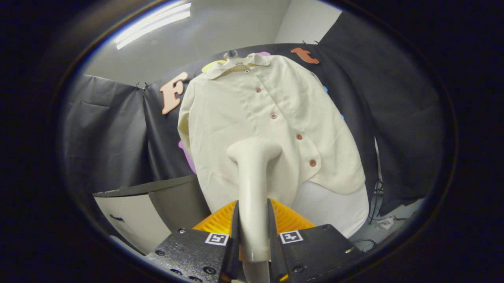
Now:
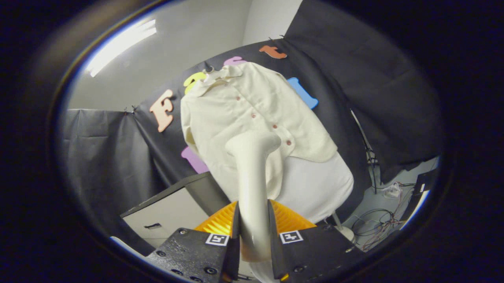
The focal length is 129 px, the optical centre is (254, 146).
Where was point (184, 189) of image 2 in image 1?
[147, 196]
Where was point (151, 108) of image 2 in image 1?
[162, 88]
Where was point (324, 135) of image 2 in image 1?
[356, 161]
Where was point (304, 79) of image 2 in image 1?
[333, 90]
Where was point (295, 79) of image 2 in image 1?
[325, 88]
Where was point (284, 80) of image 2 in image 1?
[319, 82]
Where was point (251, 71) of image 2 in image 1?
[280, 63]
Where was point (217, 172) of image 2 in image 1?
[206, 180]
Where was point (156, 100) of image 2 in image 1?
[169, 81]
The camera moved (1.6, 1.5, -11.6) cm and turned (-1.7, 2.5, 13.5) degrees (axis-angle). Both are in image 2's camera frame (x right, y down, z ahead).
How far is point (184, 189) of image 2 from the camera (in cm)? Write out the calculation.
Same point in image 1: (147, 196)
Lens distortion: too large to triangulate
Estimated depth ~ 24.6 cm
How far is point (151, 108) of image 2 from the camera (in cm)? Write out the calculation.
Same point in image 1: (162, 88)
Lens distortion: too large to triangulate
Estimated depth ~ 77.6 cm
